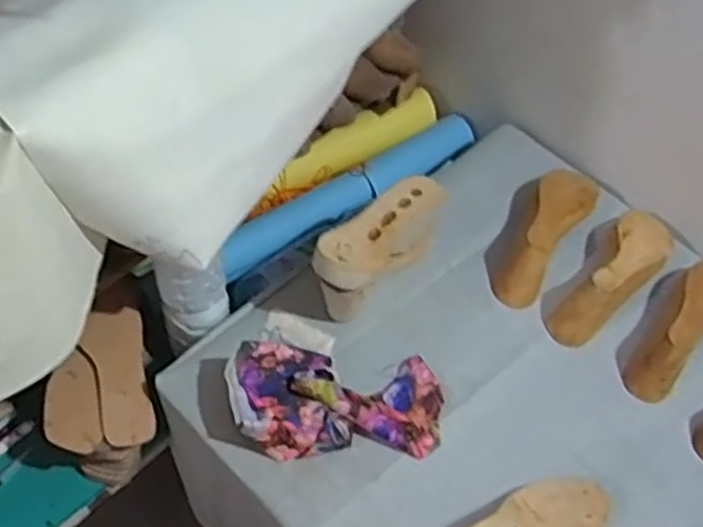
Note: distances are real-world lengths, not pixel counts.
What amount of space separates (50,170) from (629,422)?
0.737 m

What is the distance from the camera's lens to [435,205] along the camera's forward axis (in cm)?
99.0

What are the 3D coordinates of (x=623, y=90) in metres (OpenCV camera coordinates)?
(0.397, -0.251, 1.140)

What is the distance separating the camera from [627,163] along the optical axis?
3.902 feet

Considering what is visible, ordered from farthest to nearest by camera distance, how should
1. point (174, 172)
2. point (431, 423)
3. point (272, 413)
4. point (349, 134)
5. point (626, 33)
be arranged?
1. point (349, 134)
2. point (626, 33)
3. point (431, 423)
4. point (272, 413)
5. point (174, 172)

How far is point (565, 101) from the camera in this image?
1.218m

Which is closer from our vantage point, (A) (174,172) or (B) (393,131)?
(A) (174,172)

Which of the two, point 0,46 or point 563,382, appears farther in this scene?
point 563,382

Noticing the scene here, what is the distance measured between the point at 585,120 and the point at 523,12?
7.55 inches

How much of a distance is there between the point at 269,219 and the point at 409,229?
0.350 meters

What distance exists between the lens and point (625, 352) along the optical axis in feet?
3.177

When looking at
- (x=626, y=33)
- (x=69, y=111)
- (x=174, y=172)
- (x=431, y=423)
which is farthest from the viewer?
(x=626, y=33)

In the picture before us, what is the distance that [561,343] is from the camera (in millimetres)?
988

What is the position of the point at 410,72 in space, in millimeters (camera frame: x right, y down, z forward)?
(91, -299, 1212)

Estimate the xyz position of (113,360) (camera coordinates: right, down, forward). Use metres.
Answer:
(-0.306, 0.125, 0.932)

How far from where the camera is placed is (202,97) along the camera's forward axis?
737mm

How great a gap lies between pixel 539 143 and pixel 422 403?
0.566 metres

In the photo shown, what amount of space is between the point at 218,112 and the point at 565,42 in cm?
64.0

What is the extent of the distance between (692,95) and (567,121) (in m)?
0.210

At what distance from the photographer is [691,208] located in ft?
3.747

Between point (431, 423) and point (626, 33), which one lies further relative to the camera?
point (626, 33)

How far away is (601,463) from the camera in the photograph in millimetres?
908

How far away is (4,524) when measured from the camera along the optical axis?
906 mm
